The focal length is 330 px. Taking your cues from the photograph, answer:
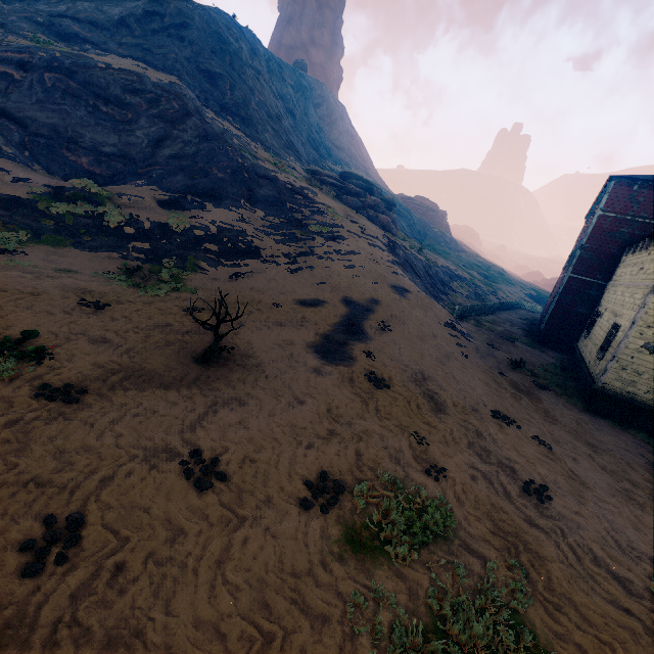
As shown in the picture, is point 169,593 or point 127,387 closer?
point 169,593

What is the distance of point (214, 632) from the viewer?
331cm

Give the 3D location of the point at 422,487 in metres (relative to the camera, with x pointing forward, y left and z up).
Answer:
(5.92, -1.73, -2.91)

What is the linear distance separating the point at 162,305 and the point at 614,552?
42.4 feet

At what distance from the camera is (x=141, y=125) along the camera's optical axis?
70.0 ft

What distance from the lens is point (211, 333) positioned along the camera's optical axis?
10.0m

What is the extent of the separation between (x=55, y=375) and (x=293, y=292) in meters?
9.42

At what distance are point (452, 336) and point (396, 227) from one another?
2824 centimetres

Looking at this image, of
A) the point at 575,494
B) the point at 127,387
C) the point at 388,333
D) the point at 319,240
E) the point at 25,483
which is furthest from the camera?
the point at 319,240

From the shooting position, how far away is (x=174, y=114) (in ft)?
72.8

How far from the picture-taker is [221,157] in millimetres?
22125

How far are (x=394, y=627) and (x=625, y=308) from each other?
15.6m

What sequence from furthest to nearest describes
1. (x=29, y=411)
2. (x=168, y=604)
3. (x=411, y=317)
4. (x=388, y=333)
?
(x=411, y=317)
(x=388, y=333)
(x=29, y=411)
(x=168, y=604)

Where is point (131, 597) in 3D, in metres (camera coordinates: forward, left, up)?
(3.39, 2.03, -2.80)

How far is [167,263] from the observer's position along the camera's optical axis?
14.6 metres

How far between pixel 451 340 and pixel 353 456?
32.6 feet

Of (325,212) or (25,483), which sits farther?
(325,212)

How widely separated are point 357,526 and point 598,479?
7.12 m

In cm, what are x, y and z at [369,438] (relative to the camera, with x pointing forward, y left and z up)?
(705, -91, -241)

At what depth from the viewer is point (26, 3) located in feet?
105

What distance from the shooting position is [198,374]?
770 cm

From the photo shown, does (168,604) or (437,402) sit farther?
(437,402)

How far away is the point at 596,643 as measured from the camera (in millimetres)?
4184
